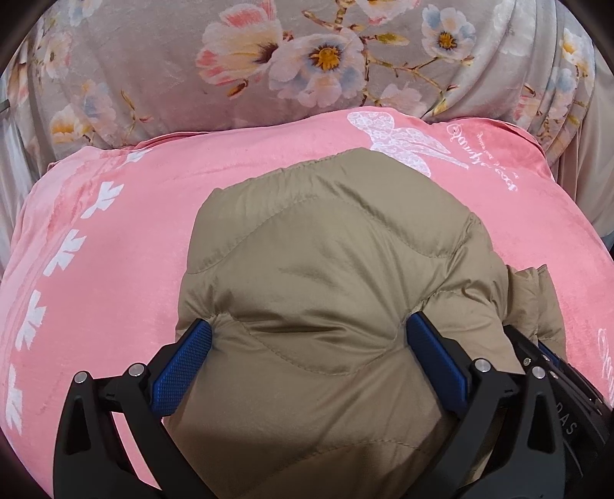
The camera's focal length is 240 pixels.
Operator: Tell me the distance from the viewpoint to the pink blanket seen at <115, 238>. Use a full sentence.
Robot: In this image, the depth of the pink blanket seen at <115, 238> is roughly 27.7 centimetres.
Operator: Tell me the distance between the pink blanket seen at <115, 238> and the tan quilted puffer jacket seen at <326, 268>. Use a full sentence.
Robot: Measured in 3D, the distance from the pink blanket seen at <115, 238> to the tan quilted puffer jacket seen at <326, 268> is 35.1 centimetres.
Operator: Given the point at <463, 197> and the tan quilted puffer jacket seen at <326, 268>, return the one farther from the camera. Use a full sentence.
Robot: Ranking the point at <463, 197> and the tan quilted puffer jacket seen at <326, 268> by depth, the farther comes out as the point at <463, 197>.
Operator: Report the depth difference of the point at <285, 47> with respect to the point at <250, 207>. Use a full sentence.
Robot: In this image, the point at <285, 47> is behind the point at <250, 207> by roughly 21.3 centimetres.
